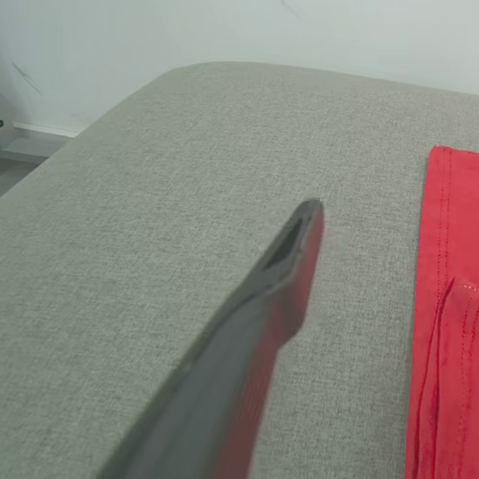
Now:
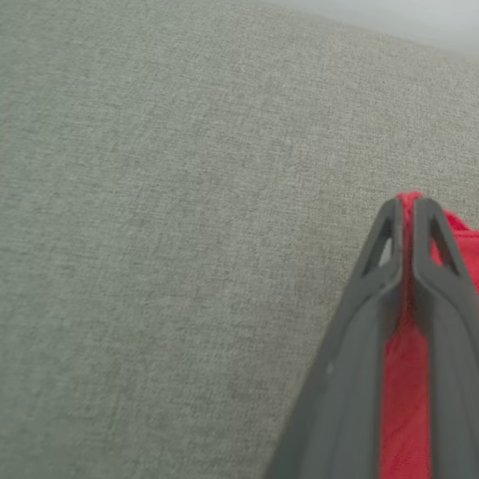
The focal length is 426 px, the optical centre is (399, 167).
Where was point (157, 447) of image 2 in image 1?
[348, 208]
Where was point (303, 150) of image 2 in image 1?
[399, 124]
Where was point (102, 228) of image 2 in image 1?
[312, 146]
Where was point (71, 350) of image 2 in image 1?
[308, 179]
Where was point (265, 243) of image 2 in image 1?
[385, 153]
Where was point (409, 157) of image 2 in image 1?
[455, 128]
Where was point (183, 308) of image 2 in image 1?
[352, 170]
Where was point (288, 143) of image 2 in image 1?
[391, 122]
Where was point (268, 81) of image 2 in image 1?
[378, 101]
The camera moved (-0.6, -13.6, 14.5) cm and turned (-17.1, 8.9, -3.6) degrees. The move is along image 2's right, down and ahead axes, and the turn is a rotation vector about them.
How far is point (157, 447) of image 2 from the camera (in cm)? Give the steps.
Same point in image 1: (348, 208)
Lens distortion: too large to triangulate
Depth ≈ 11.6 cm
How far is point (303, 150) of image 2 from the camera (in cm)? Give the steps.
Same point in image 1: (399, 124)
Lens distortion: small
Corrected for the turn = (399, 124) rotated by (17.1, -8.9, 3.6) degrees = (336, -16)
Shift in y = -16 - 150 = -166 px
Pixels from centre = -16 - 167 = -183 px
Depth = (focal length × move down - pixels from centre × move ahead) / shift = (426 × (-13.6) - (-183) × 14.5) / (-166) = (-5793.6 - (-2653.5)) / (-166) = -3140.1 / (-166) = 18.9 cm
